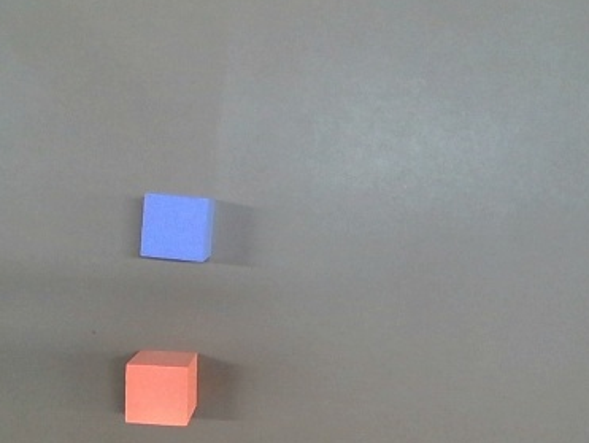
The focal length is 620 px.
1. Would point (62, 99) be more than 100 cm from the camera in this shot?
No
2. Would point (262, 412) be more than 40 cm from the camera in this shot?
Yes
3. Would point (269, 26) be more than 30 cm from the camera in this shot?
Yes
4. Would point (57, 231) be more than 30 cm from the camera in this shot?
Yes
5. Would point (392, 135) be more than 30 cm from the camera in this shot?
Yes
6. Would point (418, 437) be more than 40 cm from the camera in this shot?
Yes
